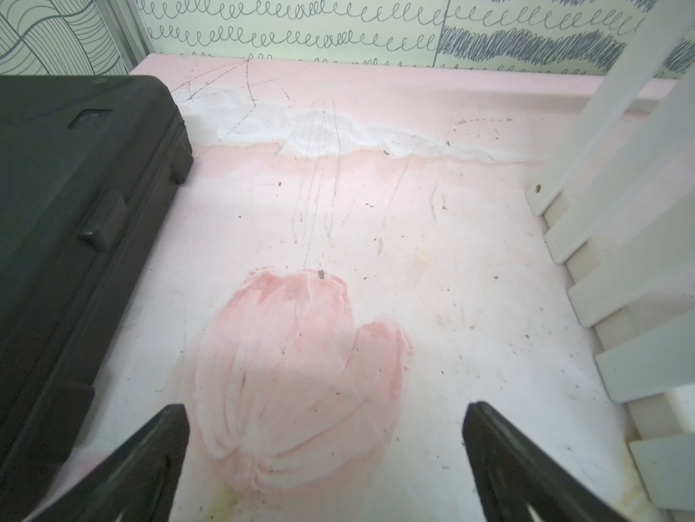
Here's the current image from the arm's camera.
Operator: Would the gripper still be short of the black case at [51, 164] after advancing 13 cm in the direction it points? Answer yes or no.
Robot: no
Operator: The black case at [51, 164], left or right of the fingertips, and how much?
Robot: 5.4 in left
